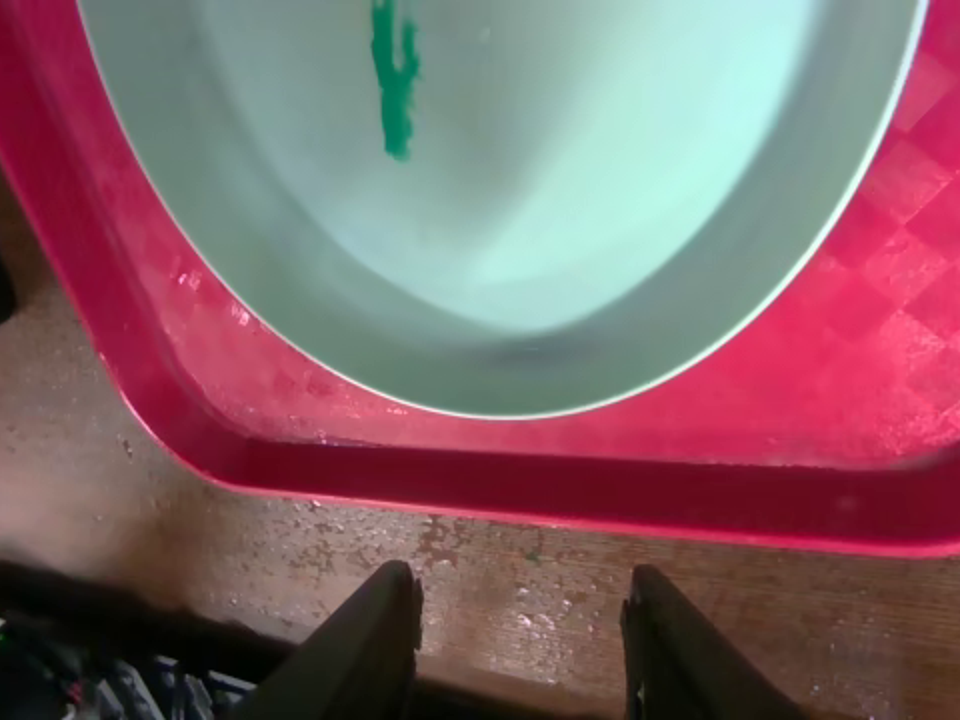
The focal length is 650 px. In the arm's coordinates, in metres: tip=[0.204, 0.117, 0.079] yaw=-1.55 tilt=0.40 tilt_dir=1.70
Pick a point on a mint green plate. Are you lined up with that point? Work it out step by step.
Mint green plate: at (507, 191)
Where the gripper would land: (628, 389)
Error right in the picture ~ -0.038 m
Error up in the picture ~ 0.038 m
Picture right, in the arm's axes = (cos(yaw), sin(yaw)) = (cos(-1.55), sin(-1.55)) = (0.021, -1.000)
Picture up, in the arm's axes = (-sin(yaw), cos(yaw)) = (1.000, 0.021)
Move = error right * picture right + error up * picture up = -0.038 * (0.021, -1.000) + 0.038 * (1.000, 0.021) = (0.037, 0.039) m
New position = tip + move = (0.204, 0.117) + (0.037, 0.039) = (0.241, 0.156) m
Length of the move = sqrt(0.037**2 + 0.039**2) = 0.054 m
Lined up (within 0.02 m)? 0.054 >= 0.02, so no
